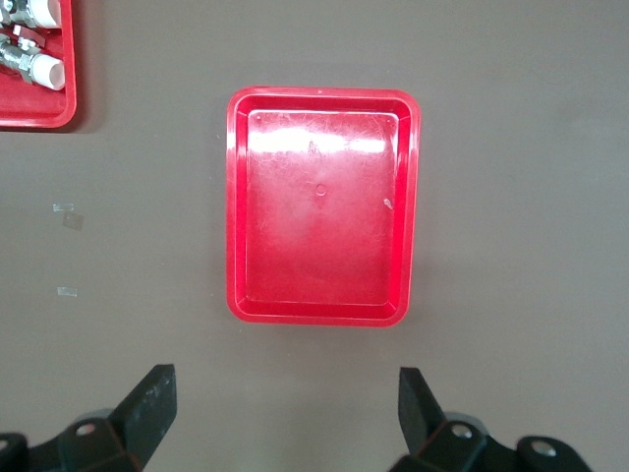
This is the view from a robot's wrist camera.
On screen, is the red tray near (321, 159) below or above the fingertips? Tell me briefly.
The red tray near (321, 159) appears above the fingertips in the photo.
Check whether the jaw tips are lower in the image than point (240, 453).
No.
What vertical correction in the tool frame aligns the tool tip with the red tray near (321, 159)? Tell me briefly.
Go 13 centimetres up.
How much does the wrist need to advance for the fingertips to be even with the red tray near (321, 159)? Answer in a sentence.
The forward distance from the fingertips along the gripper's axis to the red tray near (321, 159) is 40 centimetres.
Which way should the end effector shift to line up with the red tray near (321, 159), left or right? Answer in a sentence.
Relative to my fingers, the red tray near (321, 159) is on my right.
